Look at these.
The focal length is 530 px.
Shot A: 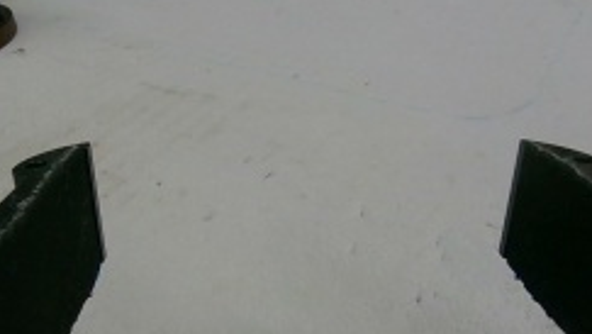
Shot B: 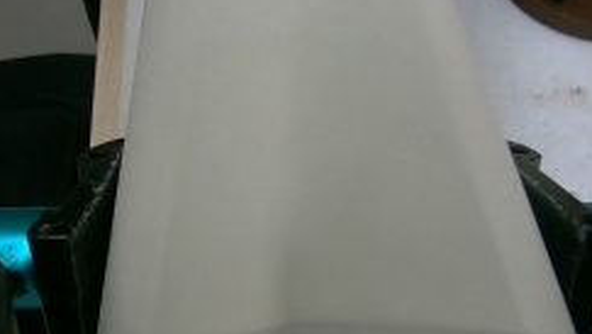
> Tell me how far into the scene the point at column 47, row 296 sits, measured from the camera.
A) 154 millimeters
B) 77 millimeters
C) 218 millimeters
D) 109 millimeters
B)
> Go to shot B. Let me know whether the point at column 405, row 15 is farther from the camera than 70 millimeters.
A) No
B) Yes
B)
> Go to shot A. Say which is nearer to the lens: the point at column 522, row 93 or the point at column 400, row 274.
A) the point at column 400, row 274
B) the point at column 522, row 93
A)
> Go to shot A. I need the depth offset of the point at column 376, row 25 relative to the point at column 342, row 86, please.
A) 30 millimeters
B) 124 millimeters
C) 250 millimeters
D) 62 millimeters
D)
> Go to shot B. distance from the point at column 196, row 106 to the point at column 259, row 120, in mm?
11 millimeters
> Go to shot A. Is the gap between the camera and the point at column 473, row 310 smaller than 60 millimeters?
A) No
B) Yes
A)
